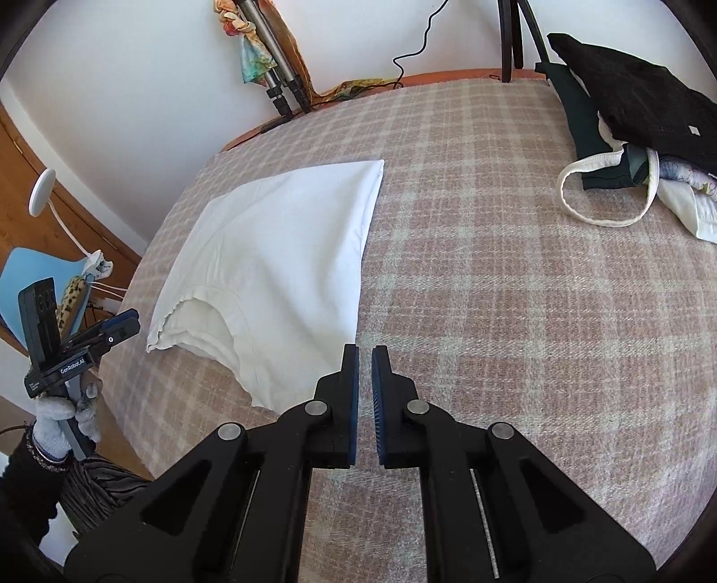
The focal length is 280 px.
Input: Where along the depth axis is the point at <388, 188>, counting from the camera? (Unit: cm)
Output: That's 22.5 cm.
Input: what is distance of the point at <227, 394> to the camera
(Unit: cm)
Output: Depth: 17.6 cm.
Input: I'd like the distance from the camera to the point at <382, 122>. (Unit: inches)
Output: Estimated at 11.7 in.
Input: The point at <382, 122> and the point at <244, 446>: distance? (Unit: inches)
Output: Close to 13.5 in.
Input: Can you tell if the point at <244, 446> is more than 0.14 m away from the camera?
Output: no
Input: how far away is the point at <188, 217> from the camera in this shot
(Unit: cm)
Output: About 40.0 cm from the camera.
